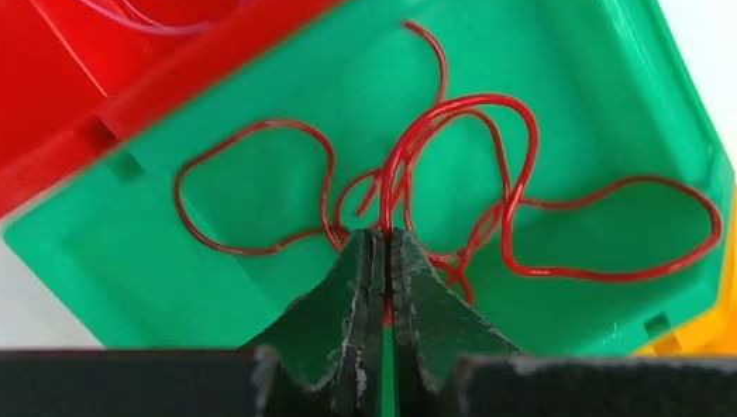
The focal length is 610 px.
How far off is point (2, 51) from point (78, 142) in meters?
0.049

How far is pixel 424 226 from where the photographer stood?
0.764 ft

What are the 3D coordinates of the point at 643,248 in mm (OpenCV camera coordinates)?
(84, 12, 183)

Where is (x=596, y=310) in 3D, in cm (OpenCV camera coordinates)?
(6.5, 2.9, 17.3)

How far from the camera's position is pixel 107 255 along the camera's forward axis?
15.8 centimetres

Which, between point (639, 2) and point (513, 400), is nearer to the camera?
point (513, 400)

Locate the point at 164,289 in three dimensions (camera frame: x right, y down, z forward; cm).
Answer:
(-5.6, 2.2, 17.3)

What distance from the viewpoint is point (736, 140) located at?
9.06 inches

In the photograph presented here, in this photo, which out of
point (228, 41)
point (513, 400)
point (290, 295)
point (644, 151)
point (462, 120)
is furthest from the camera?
point (290, 295)

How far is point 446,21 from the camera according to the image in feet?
0.670

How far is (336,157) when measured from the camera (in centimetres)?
22.1

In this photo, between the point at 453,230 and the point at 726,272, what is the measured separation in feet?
0.313

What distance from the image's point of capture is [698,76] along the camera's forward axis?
8.65 inches

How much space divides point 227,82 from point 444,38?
0.317 feet

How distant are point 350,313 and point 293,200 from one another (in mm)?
137

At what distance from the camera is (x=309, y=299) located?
10.1 cm

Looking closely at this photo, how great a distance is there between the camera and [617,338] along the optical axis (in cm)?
16.5

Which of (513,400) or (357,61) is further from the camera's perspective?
(357,61)

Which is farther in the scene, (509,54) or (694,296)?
(509,54)

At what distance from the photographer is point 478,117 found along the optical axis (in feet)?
0.713

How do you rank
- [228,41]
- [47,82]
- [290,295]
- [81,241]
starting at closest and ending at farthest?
[228,41] < [81,241] < [47,82] < [290,295]

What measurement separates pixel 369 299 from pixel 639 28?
0.123 m
